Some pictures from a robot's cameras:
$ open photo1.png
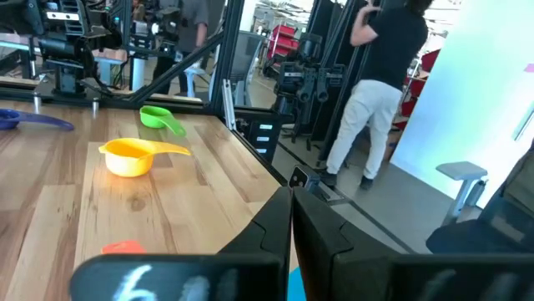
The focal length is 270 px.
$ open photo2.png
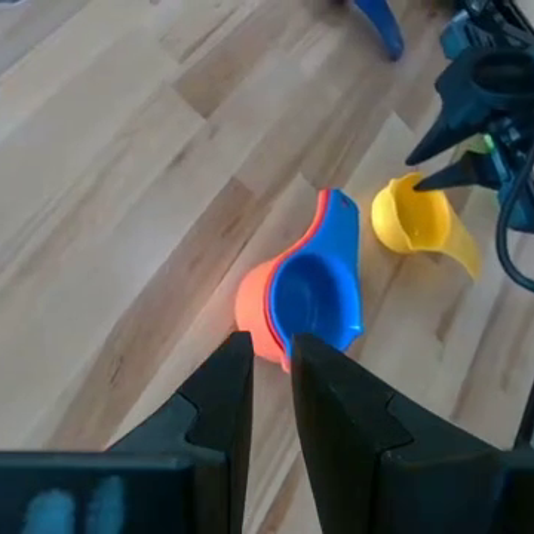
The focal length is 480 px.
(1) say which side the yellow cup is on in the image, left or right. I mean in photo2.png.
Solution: right
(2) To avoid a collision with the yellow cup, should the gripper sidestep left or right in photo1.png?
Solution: right
